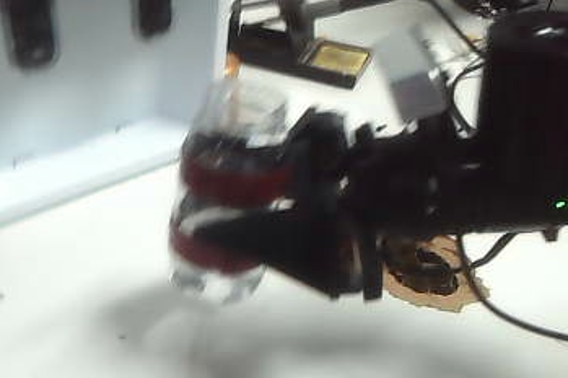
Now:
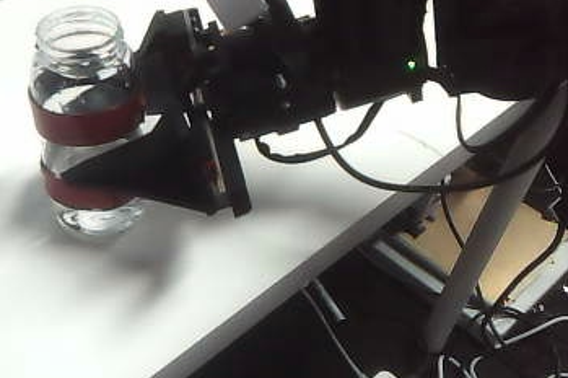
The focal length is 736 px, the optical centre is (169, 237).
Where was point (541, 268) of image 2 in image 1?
out of view
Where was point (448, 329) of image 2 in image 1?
out of view
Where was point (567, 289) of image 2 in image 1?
out of view
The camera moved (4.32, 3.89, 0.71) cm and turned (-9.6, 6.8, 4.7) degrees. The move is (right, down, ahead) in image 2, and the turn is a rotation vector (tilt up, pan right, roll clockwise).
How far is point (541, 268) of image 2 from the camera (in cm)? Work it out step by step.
Match in image 1: out of view, so can't triangulate
Depth ≈ 128.7 cm
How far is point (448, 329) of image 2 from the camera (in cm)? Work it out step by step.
Match in image 1: out of view, so can't triangulate
Depth ≈ 119.0 cm
